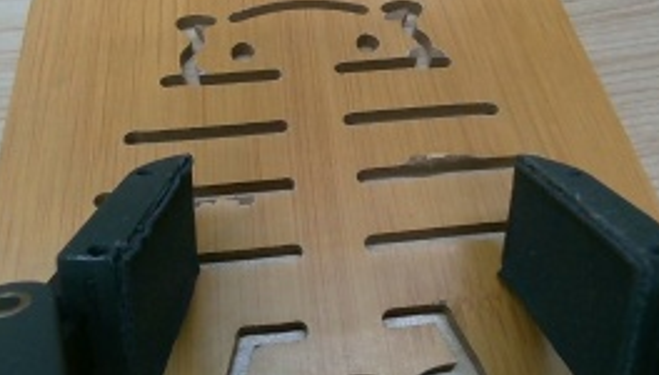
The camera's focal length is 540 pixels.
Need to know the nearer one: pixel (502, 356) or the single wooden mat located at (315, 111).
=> pixel (502, 356)
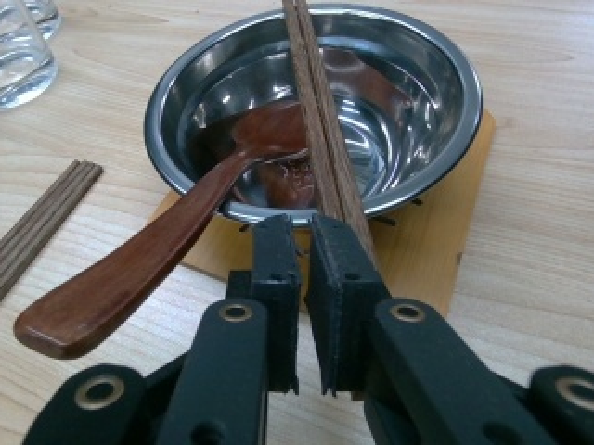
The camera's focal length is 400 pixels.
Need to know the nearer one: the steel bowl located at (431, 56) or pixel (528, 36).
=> steel bowl located at (431, 56)
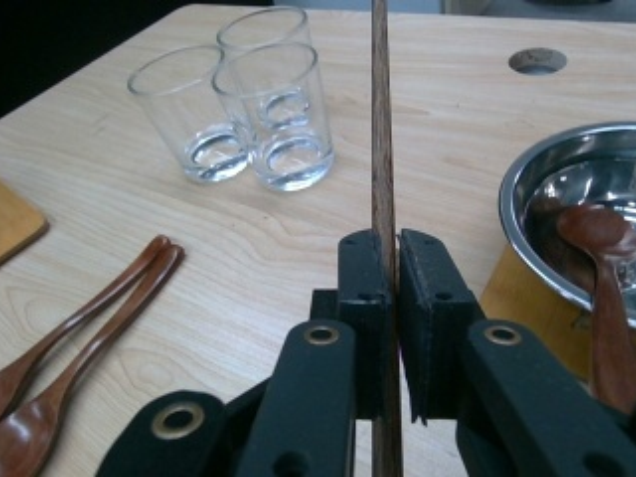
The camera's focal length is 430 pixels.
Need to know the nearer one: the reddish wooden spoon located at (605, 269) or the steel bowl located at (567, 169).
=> reddish wooden spoon
